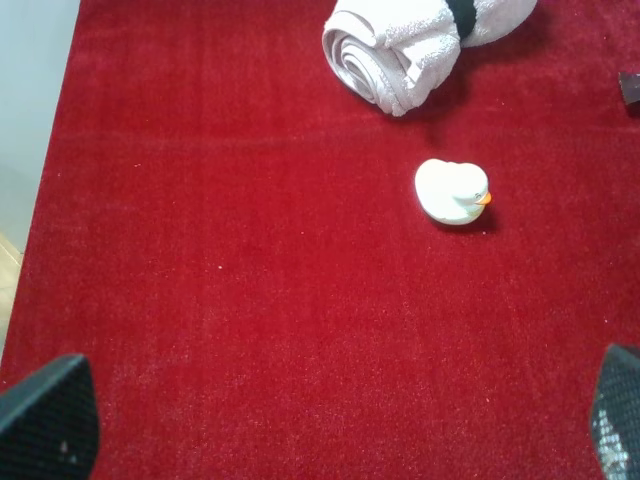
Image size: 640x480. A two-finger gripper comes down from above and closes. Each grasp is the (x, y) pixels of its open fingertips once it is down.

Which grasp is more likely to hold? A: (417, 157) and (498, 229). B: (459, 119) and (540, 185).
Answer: A

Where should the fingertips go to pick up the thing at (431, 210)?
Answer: [[397, 185], [500, 213]]

